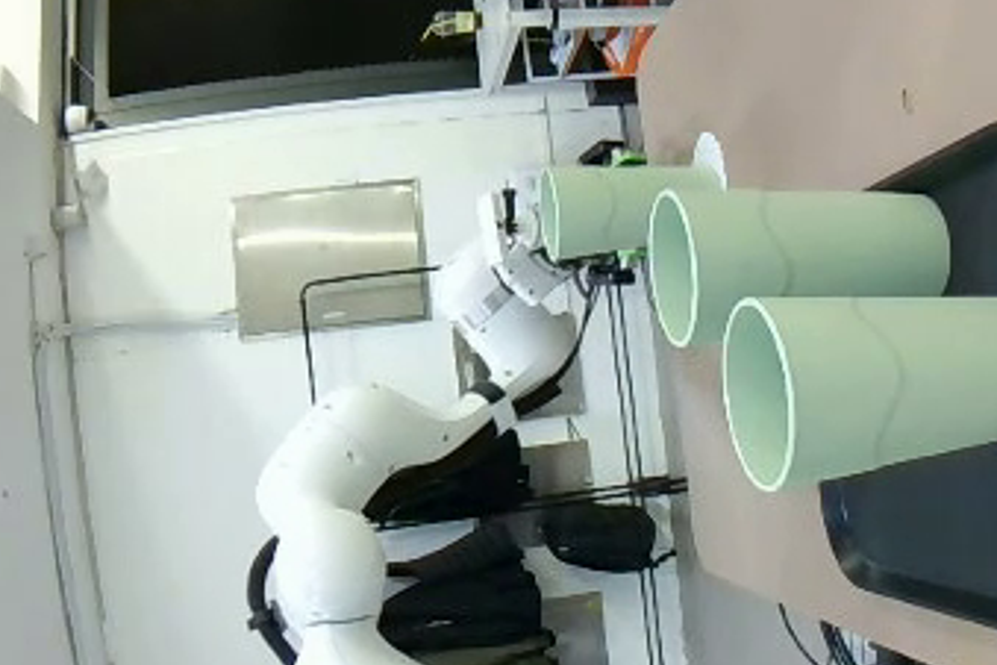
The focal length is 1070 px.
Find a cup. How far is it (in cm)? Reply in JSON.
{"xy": [872, 381], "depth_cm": 43.8}
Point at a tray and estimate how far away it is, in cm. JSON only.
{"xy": [995, 534], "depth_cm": 57.5}
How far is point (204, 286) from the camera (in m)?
4.005
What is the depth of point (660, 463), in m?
4.364
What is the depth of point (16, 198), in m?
3.323
